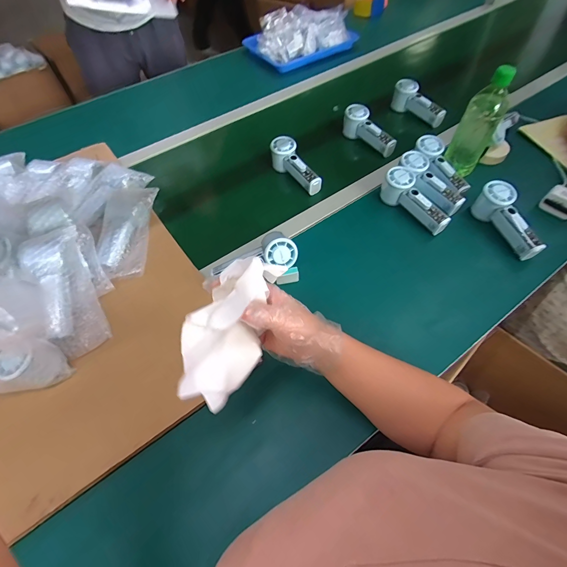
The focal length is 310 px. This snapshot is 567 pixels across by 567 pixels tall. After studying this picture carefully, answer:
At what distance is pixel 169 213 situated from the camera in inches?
58.25

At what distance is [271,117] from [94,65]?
701 millimetres

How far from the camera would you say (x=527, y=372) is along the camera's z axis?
858 mm

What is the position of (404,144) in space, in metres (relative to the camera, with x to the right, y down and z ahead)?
(0.351, -0.403, 0.907)

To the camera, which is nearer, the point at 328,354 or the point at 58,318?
the point at 328,354

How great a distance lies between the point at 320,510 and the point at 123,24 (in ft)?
4.971

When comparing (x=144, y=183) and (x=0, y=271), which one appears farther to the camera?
(x=144, y=183)

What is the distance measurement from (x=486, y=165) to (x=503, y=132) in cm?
6.8

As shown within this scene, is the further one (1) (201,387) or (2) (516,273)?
(2) (516,273)

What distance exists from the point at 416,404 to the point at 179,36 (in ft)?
4.984

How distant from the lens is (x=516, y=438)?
10.76 inches

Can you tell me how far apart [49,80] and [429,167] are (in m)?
1.933

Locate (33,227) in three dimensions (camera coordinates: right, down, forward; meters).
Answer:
(-0.416, -0.093, 0.519)

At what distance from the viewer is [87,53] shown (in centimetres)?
116.6

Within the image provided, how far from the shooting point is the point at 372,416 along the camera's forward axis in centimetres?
39.6

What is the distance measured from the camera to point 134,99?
46.34 inches

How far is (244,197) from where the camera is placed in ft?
4.601

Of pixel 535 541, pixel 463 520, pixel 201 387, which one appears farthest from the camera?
pixel 201 387

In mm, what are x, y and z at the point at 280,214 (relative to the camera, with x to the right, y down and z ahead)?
(-12, -309, 1406)

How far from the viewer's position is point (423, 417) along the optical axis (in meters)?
0.372

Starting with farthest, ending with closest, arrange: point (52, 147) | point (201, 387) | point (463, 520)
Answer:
point (52, 147) > point (201, 387) > point (463, 520)

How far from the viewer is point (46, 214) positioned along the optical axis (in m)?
0.518

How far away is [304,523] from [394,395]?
178 millimetres
